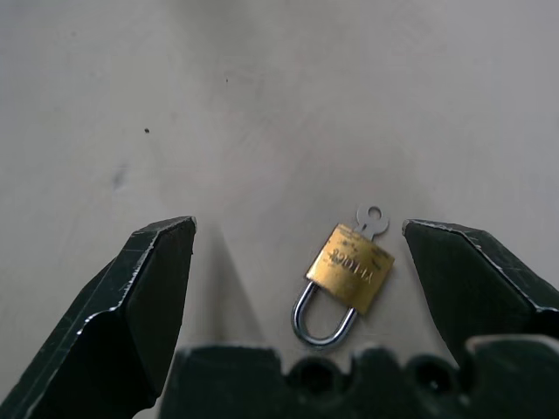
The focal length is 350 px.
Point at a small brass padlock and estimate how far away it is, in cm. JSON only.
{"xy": [350, 266], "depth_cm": 11.5}
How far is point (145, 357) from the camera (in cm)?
6.4
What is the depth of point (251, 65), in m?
0.146
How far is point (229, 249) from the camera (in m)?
0.118
